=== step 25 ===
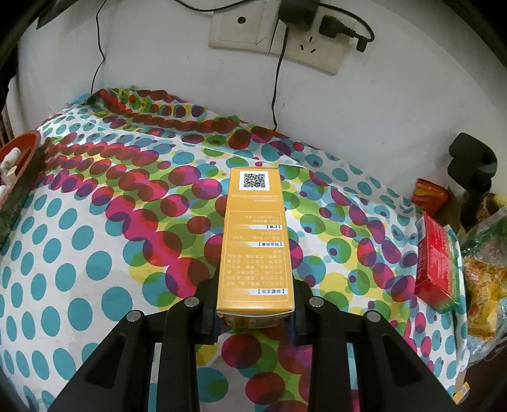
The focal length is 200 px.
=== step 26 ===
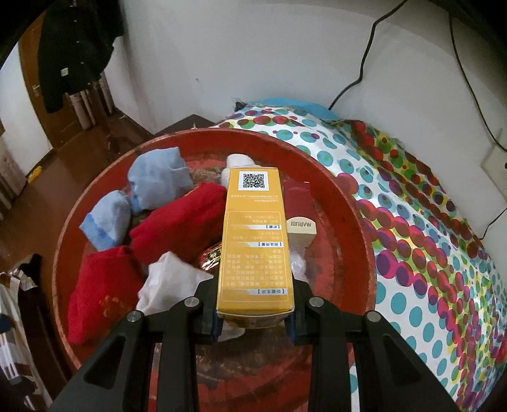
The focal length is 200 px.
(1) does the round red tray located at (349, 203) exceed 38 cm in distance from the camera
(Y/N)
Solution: N
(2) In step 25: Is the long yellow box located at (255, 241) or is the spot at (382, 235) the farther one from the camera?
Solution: The spot at (382, 235)
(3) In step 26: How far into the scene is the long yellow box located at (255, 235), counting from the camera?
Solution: Roughly 8.7 cm
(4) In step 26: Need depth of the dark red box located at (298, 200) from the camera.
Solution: Roughly 18.2 cm
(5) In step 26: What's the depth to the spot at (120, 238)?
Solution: Roughly 16.4 cm
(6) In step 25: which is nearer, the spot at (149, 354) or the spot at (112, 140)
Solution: The spot at (149, 354)
